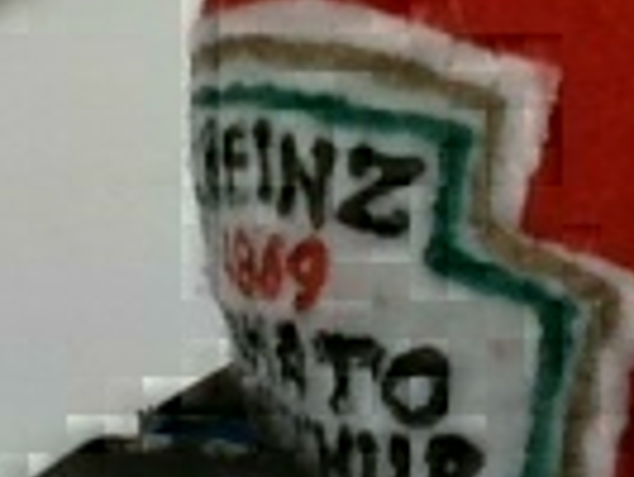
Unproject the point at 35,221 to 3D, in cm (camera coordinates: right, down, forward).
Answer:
(-7.9, -0.5, 41.3)

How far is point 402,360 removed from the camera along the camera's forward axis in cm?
12.8

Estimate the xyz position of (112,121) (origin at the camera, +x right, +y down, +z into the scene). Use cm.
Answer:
(-5.8, -3.3, 41.2)

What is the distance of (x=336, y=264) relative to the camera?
0.128 metres

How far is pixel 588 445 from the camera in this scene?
5.13 inches

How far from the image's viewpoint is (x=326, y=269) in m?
0.128

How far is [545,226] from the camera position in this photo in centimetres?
12.6

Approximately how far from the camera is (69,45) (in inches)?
16.12

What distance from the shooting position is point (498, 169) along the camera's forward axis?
0.125 meters

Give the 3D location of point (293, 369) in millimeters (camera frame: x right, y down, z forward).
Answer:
(-2, 11, 130)

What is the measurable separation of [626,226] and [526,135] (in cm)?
1.2

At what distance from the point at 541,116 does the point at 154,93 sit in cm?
29.7

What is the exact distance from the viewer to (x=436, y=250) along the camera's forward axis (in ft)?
0.415

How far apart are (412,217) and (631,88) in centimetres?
2.1

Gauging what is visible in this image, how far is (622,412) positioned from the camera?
130 millimetres
